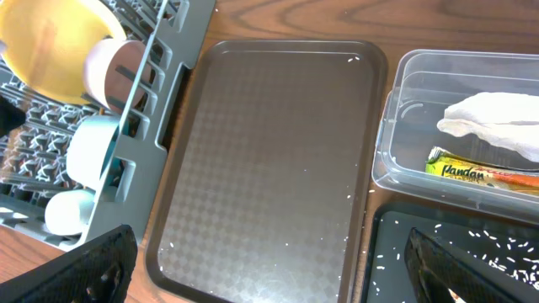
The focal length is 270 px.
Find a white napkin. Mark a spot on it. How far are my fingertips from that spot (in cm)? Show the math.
Where the fingertips would meet: at (266, 250), depth ≈ 9.5 cm
White napkin: at (497, 116), depth ≈ 29.7 cm
Ahead = object depth - fingertip depth = 29.7 - 9.5 = 20.2 cm
Right of the fingertips ≈ 25.3 cm
Down from the fingertips ≈ -7.2 cm
Total distance = sqrt(ahead^2 + right^2 + down^2) = sqrt(20.2^2 + 25.3^2 + (-7.2)^2) = 33.2 cm
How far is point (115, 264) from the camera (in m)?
0.088
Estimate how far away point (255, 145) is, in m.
0.415
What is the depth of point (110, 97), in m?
0.401
